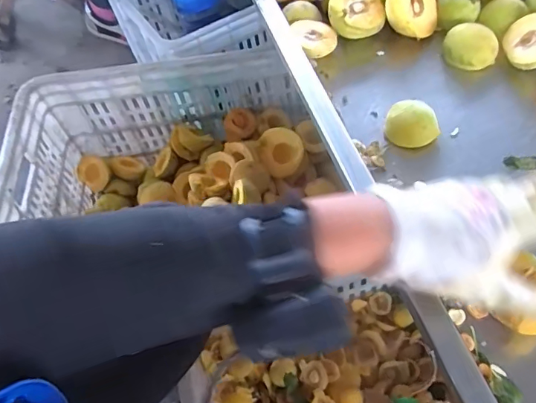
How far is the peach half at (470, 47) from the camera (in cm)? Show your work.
Endpoints: (442, 46), (499, 46)
Real size: about 6.7 cm
Apparent size = 499 - 442 = 57 px
Focal length: about 470 px
Depth = focal length * real size / apparent size = 470 * 6.7 / 57 = 55.2 cm
